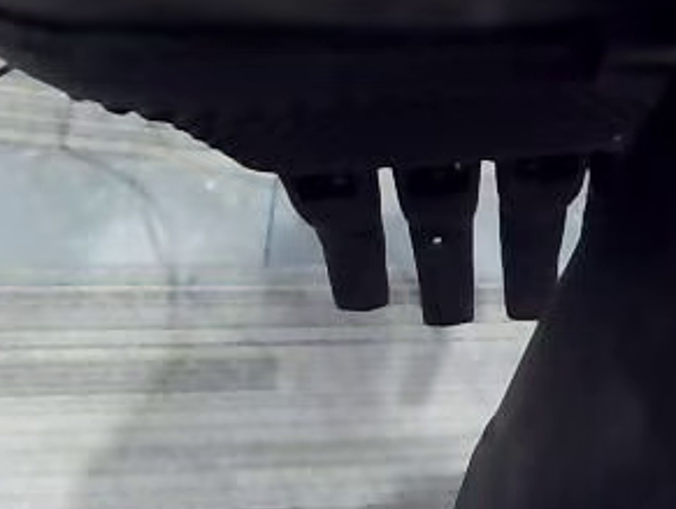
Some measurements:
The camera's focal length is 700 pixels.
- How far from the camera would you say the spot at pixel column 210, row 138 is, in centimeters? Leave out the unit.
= 8.8
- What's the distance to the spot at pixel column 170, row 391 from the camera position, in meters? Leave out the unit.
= 0.640
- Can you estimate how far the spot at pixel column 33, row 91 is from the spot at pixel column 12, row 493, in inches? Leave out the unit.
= 13.8
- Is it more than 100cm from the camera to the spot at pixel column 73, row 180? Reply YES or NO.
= NO
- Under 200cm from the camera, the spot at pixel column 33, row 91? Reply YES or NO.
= YES
